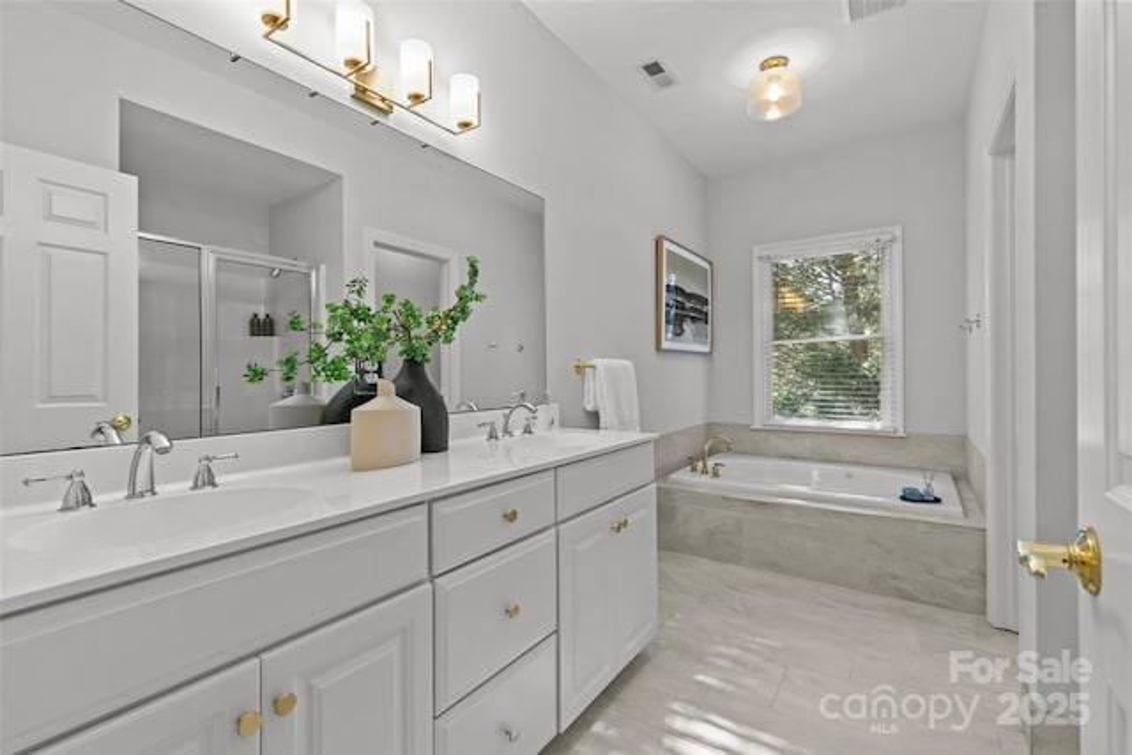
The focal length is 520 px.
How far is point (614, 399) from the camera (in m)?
2.527
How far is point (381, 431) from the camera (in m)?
1.330
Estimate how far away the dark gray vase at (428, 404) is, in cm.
157.4
